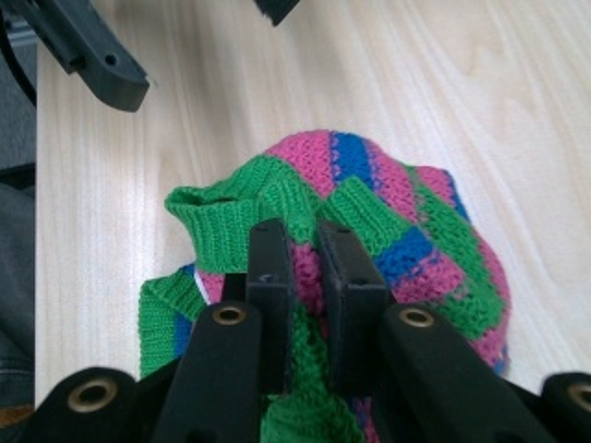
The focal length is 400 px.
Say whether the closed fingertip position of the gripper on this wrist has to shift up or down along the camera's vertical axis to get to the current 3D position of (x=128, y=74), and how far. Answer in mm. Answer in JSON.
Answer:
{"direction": "up", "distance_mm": 49}

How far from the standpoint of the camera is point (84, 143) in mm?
202

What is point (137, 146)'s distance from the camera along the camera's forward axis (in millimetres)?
202

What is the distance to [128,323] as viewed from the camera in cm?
17.0

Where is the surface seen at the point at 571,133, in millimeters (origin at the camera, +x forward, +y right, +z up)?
(210, 135, 43)

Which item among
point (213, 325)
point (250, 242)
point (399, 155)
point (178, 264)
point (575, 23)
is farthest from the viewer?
point (575, 23)

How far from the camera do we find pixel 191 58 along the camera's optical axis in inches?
8.77

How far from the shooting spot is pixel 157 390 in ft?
0.201

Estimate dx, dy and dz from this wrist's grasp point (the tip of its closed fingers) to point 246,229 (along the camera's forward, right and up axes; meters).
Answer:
(0.010, -0.013, 0.004)

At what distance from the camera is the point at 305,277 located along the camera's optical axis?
3.79 inches

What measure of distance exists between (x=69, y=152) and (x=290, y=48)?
0.133 m

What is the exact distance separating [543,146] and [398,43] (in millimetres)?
92

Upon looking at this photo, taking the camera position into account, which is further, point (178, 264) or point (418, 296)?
point (178, 264)

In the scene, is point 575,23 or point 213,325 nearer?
point 213,325

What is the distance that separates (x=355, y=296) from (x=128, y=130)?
175 mm

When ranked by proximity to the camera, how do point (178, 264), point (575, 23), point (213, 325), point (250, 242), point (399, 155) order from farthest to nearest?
point (575, 23), point (399, 155), point (178, 264), point (250, 242), point (213, 325)

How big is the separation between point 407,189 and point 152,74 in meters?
0.159

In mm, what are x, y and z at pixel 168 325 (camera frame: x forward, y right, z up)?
(160, -52, -43)

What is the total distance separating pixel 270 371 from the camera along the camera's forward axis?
7.7cm

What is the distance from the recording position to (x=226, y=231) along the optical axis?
0.123 m

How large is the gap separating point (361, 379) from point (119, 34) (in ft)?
0.776

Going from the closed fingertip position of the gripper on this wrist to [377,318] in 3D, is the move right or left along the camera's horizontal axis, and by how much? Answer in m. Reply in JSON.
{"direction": "right", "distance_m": 0.017}

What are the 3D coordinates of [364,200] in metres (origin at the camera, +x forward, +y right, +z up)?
(0.122, 0.020, 0.006)

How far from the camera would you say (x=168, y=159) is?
0.199m

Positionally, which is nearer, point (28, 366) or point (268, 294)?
point (268, 294)

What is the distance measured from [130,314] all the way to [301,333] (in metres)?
0.112

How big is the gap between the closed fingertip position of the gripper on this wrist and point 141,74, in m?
0.066
